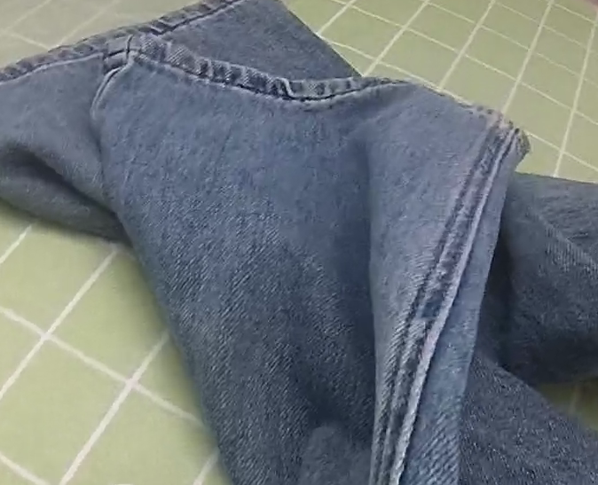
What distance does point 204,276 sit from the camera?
0.22 meters

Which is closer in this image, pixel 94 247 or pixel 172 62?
pixel 94 247

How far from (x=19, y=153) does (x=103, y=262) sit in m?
0.06

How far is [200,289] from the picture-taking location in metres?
0.22

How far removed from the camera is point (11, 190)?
0.26 metres

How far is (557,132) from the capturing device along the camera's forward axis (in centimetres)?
36.0

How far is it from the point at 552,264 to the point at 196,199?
129mm

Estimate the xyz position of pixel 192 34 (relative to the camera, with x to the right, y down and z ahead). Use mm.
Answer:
(-53, -106, 320)

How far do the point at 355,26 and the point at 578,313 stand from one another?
242 mm

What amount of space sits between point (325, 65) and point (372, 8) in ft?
0.33

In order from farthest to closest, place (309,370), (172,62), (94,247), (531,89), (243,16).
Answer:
(531,89) > (243,16) > (172,62) > (94,247) > (309,370)

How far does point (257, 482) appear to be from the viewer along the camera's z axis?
0.647 ft

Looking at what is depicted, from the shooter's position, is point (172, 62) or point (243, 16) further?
point (243, 16)

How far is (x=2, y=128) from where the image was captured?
0.874ft

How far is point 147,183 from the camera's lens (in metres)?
0.24

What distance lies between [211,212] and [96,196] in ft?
0.17

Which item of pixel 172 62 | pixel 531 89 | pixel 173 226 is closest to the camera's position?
pixel 173 226

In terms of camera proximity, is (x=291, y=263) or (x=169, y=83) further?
(x=169, y=83)

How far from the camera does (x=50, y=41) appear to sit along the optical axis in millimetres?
340

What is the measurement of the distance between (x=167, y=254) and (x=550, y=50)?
322mm

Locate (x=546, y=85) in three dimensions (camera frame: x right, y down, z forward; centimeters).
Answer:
(15.4, -10.3, 39.0)

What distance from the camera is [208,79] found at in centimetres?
28.3

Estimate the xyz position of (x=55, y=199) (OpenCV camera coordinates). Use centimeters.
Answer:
(-9.7, -1.9, 25.5)
